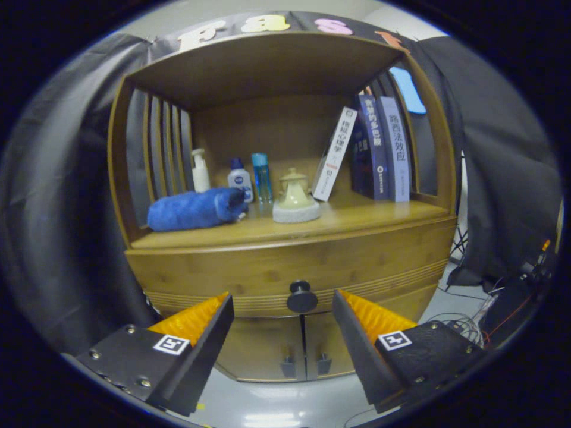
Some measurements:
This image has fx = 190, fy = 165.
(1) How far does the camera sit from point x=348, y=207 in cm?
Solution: 35cm
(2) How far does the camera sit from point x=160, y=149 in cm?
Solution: 35cm
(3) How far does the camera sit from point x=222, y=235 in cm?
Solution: 27cm
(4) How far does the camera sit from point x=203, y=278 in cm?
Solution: 24cm
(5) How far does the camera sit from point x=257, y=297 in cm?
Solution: 25cm
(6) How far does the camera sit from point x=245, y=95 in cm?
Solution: 47cm
